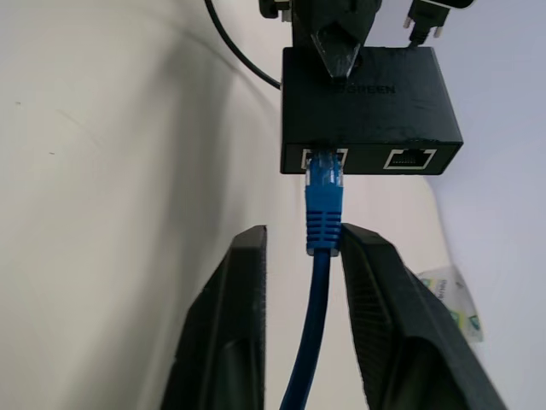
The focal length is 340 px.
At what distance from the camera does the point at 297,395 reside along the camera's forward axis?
0.08m

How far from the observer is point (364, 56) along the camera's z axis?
0.13 metres

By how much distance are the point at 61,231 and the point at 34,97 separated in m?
0.06

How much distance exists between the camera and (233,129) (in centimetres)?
24.2

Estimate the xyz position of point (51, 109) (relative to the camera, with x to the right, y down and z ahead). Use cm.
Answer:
(-8.9, -3.9, 13.7)

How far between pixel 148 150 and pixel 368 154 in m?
0.11

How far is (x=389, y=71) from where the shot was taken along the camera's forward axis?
12.9 cm

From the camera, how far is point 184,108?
207 mm

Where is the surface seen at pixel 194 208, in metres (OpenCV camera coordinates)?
(-0.041, 0.002, 0.185)

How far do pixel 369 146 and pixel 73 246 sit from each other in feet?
0.38

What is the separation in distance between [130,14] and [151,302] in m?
0.17

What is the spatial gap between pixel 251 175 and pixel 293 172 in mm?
117

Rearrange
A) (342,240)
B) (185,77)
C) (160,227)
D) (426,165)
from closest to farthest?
(342,240) → (426,165) → (160,227) → (185,77)

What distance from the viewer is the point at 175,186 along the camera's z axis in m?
0.18

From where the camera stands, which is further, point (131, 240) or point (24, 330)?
point (131, 240)

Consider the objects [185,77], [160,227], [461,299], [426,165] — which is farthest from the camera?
[461,299]

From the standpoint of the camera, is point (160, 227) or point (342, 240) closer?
point (342, 240)

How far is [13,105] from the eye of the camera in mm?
125

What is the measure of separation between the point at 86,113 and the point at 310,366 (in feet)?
0.46

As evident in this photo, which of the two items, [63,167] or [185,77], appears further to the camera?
[185,77]

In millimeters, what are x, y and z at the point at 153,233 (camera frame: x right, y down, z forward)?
(-54, 14, 157)

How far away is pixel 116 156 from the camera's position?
0.15m

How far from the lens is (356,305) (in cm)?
8.1
